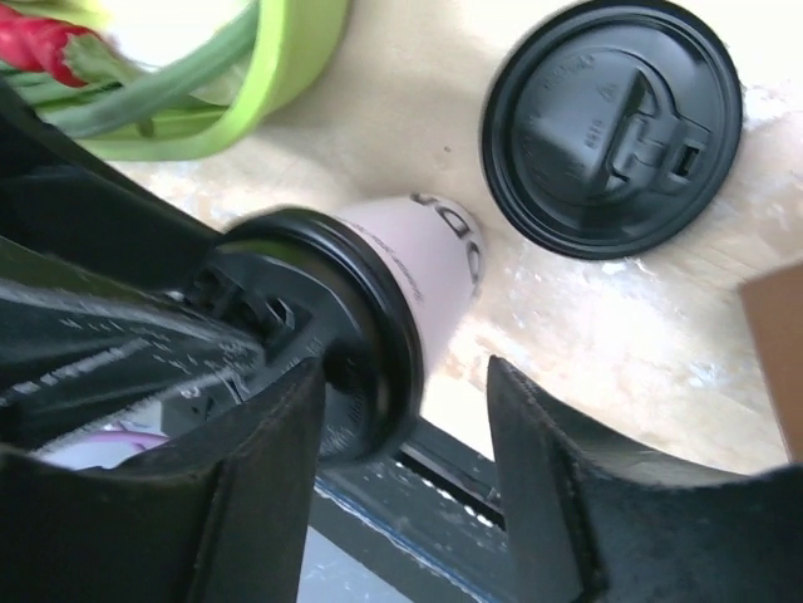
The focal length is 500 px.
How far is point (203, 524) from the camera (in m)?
0.062
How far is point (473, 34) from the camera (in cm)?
20.3
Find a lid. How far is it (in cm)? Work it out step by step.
Pixel: (611, 128)
Opposite edges: (483, 130), (740, 130)
Span in pixels = 740 - 483 = 257 px
Physical span ≈ 9.1 cm
Depth = focal length * physical span / span in pixels = 500 * 9.1 / 257 = 17.7 cm
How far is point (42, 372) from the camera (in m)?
0.127
